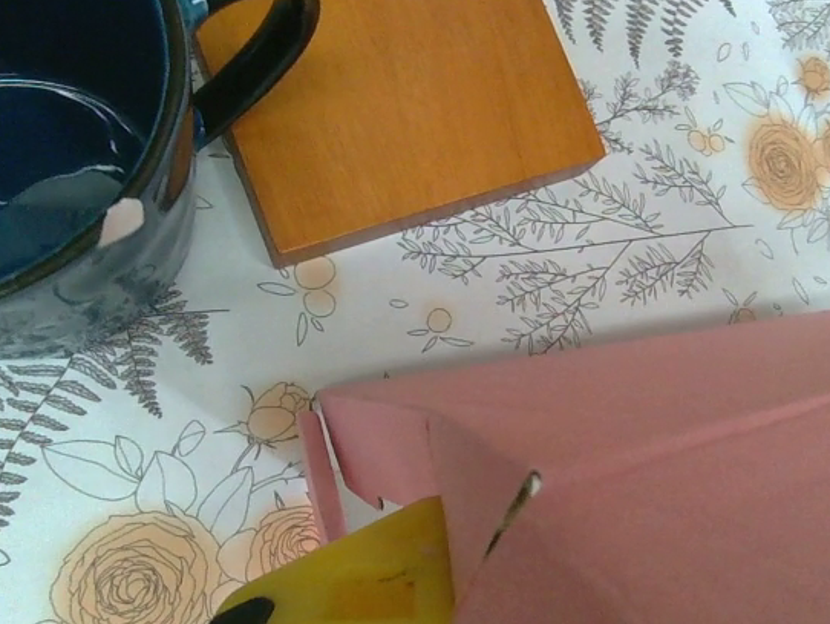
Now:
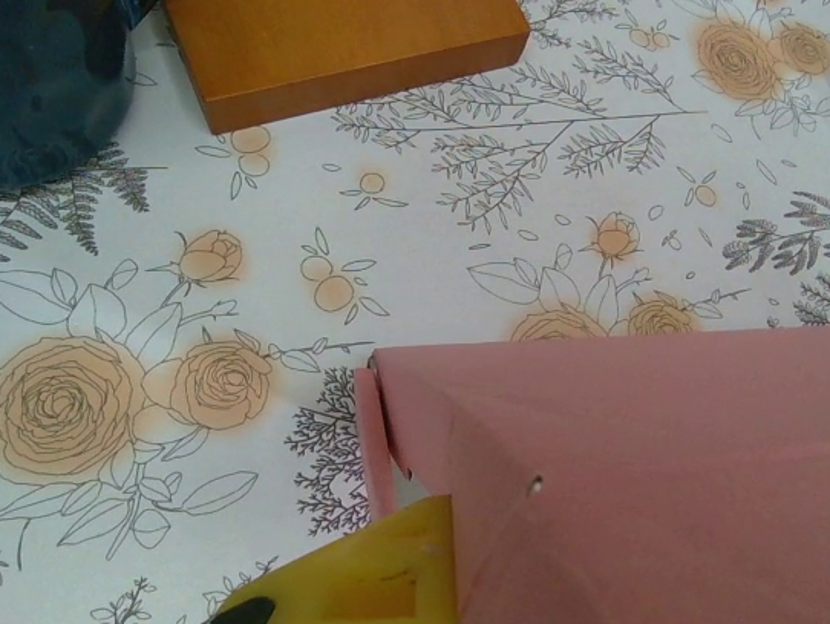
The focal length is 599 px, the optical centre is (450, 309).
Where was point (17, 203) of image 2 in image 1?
[70, 359]
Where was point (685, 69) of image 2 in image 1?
[736, 177]
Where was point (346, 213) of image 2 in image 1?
[414, 357]
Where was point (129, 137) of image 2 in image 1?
[187, 274]
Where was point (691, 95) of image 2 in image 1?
[740, 207]
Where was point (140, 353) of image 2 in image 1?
[213, 525]
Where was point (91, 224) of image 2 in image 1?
[152, 381]
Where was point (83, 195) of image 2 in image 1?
[141, 347]
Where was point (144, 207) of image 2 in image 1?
[207, 359]
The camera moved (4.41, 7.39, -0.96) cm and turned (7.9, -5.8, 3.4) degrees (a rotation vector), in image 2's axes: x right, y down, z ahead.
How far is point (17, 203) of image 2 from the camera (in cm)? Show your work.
Same point in image 1: (70, 359)
Lens distortion: small
With the camera's turn undone = (70, 359) rotated by (-7.9, 5.8, -3.4) degrees = (149, 459)
Disparity in y = 459 - 203 = 256 px
Pixels from centre = 459 - 309 = 150 px
Depth = (focal length · move down - pixels from centre · move ahead) / disparity = (599 · 7.39 - 150 · (-0.96)) / 256 = (4426.61 - (-144)) / 256 = 4570.61 / 256 = 17.9 cm
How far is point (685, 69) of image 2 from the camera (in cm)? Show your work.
Same point in image 1: (736, 177)
Lens distortion: small
With the camera's turn undone = (736, 177) rotated by (-7.9, 5.8, -3.4) degrees = (800, 238)
Disparity in y = 238 - 69 = 169 px
Pixels from centre = 238 - 309 = -71 px
Depth = (focal length · move down - pixels from centre · move ahead) / disparity = (599 · 7.39 - (-71) · (-0.96)) / 169 = (4426.61 - 68.16) / 169 = 4358.45 / 169 = 25.8 cm
